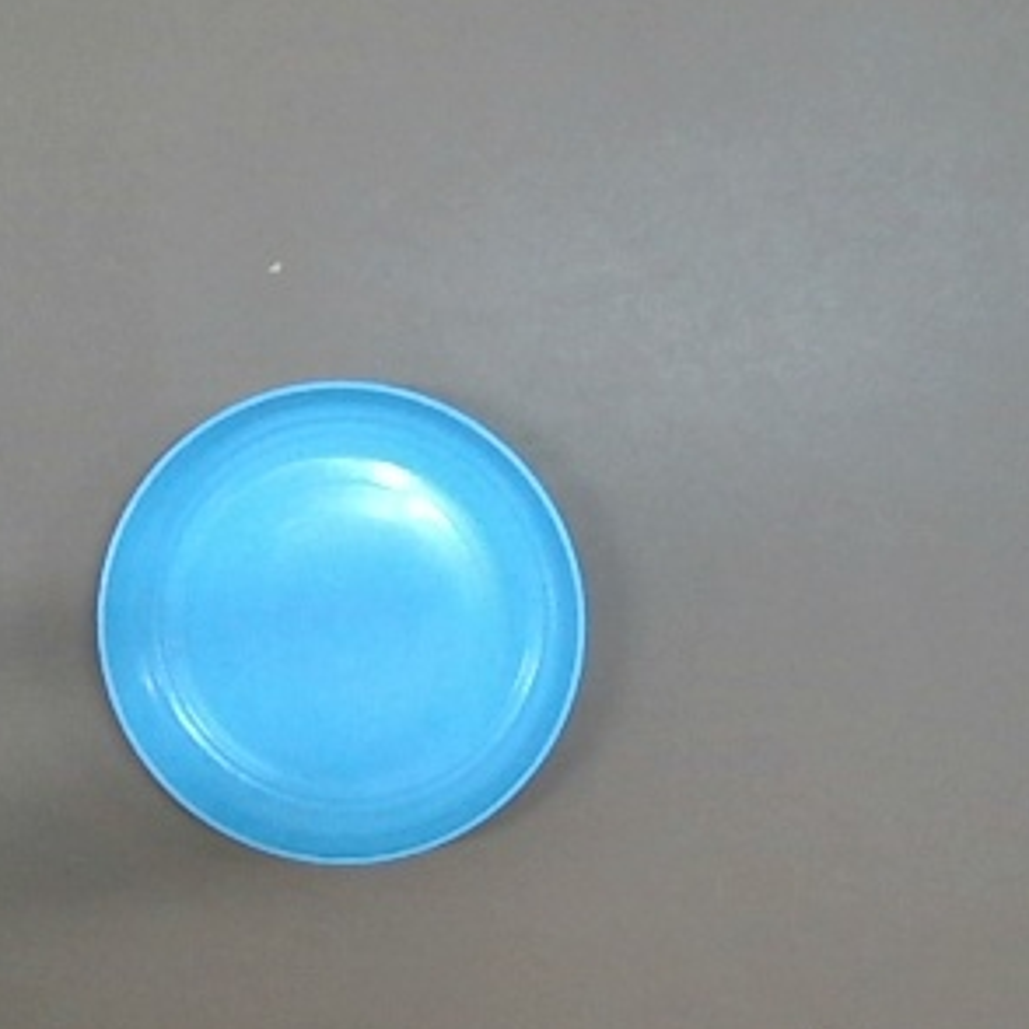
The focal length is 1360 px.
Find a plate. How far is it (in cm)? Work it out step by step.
Position in the image: (341, 621)
Endpoints: (96, 623), (586, 623)
Size in pixels = 586 - 96 = 490 px
Physical size ~ 19.9 cm
Distance = focal length * physical size / size in pixels = 1360 * 19.9 / 490 = 55.2 cm
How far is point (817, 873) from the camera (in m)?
0.58
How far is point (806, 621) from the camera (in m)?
0.57
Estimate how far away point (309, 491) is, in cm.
55.9
